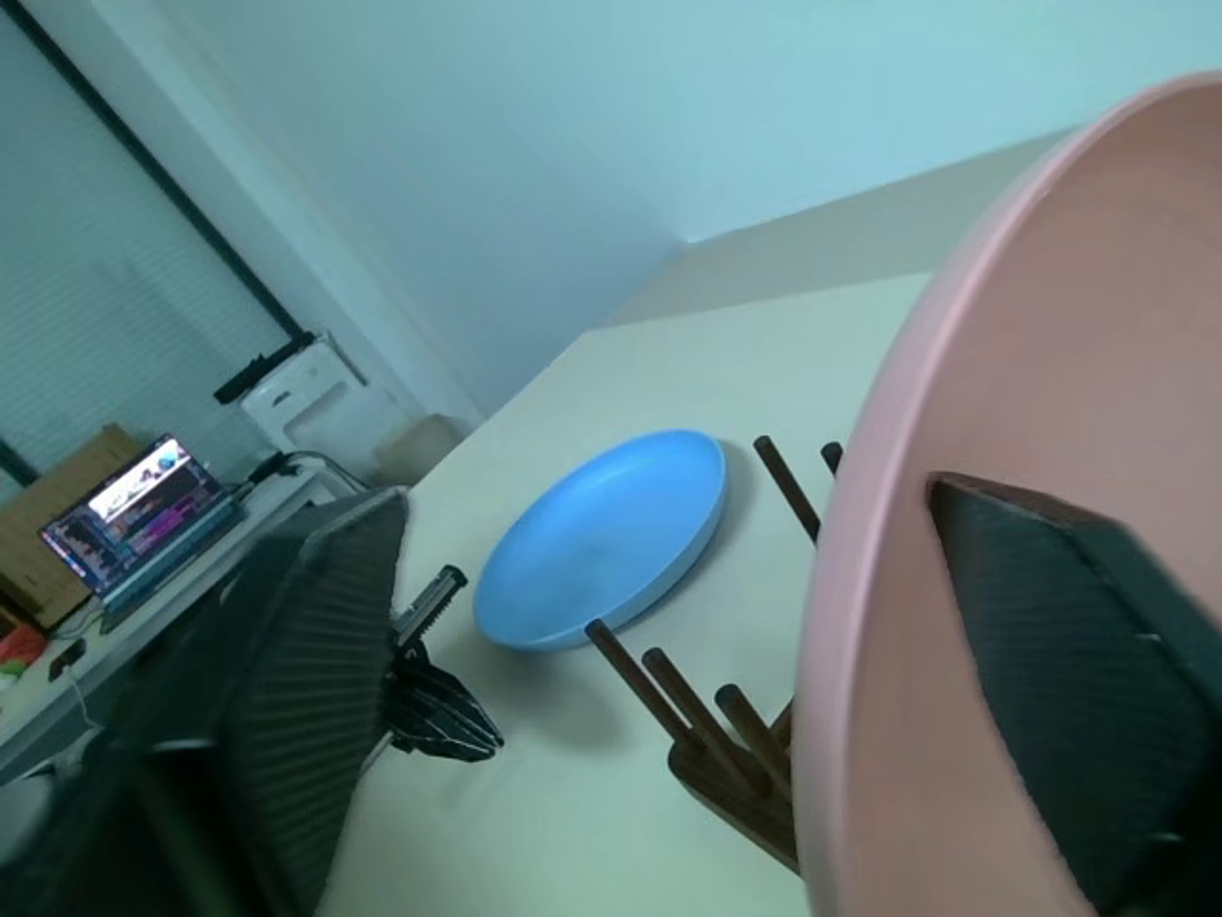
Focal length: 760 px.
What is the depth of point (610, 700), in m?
0.404
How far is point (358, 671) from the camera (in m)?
0.082
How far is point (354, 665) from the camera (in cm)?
8.1
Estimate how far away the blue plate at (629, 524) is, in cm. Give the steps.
True size ≈ 18.6 cm
Edge pixels: (487, 635), (721, 453)
Size in the image = √((721 - 487)² + (635 - 453)²) = 296 px
Depth = focal length × true size / size in the image = 760 × 18.6 / 296 = 47.8 cm
